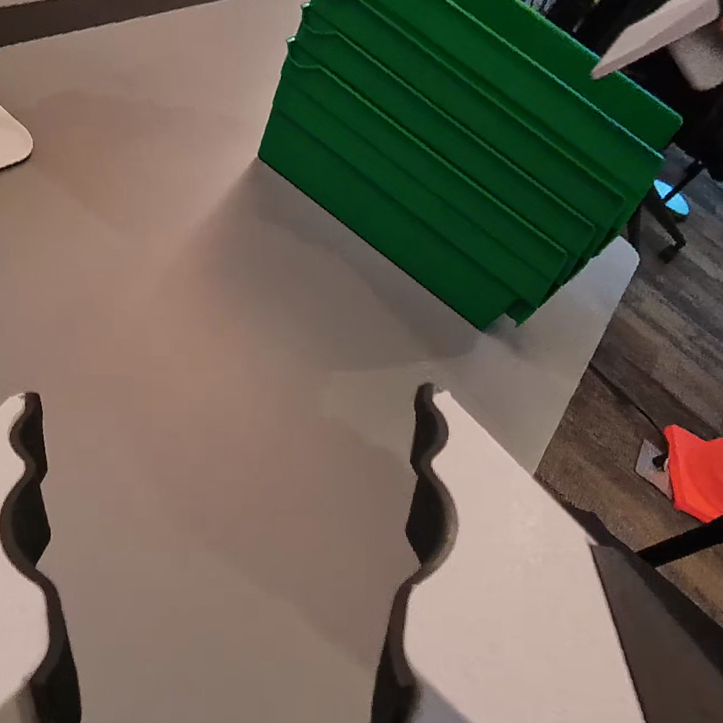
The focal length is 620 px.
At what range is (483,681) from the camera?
0.07 m

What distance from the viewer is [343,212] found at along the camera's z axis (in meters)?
0.60

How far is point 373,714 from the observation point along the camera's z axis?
0.31 m

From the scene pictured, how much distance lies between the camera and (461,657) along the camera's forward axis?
7.2 centimetres

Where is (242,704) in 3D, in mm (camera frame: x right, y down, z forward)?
(-61, 178, 295)

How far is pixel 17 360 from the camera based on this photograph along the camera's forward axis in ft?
1.15

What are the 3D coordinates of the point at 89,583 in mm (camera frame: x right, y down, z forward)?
(-142, 116, 291)

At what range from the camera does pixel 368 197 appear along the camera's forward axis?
58.2cm

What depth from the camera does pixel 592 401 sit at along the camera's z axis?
6.411 ft

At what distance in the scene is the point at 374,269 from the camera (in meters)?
0.59

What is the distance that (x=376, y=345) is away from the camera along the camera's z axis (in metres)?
0.52

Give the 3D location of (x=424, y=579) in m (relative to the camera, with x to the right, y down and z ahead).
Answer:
(0.008, 0.029, 0.083)
